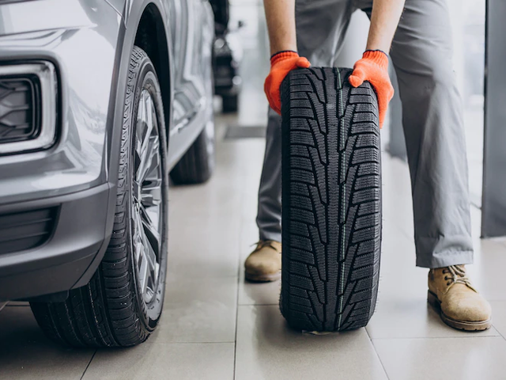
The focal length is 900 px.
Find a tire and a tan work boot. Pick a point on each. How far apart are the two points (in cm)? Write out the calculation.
Tire: at (121, 263), depth ≈ 199.2 cm
Tan work boot: at (458, 299), depth ≈ 236.9 cm
Offset across the image ≈ 84.2 cm
Depth offset = 236.9 − 199.2 = 37.7 cm
Straight-line distance = √(offset across the image² + depth offset²) = √(84.2² + 37.7²) = 92.3 cm
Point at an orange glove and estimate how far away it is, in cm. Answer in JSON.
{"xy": [375, 77], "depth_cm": 218.7}
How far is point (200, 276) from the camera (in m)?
2.775
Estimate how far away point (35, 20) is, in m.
1.765
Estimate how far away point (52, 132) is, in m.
1.773
